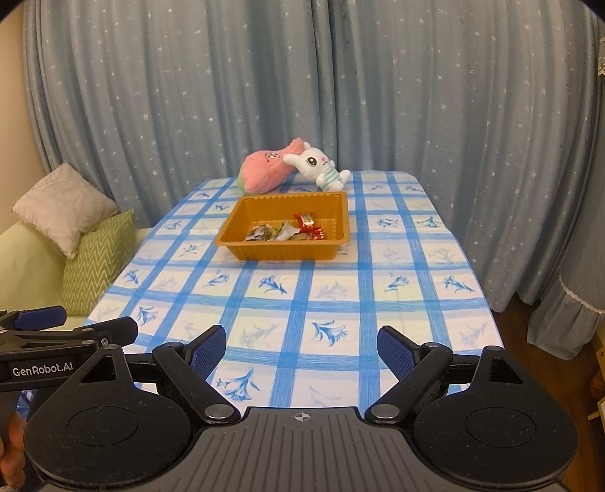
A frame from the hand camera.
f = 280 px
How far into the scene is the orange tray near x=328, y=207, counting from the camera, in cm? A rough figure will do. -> Approx. 68 centimetres.
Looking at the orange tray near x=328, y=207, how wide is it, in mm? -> Approx. 270 millimetres.
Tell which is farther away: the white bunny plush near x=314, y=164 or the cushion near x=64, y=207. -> The cushion.
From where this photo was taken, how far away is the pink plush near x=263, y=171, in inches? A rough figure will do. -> Approx. 31 inches.
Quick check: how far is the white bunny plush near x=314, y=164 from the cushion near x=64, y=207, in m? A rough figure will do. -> Approx. 1.10 metres.
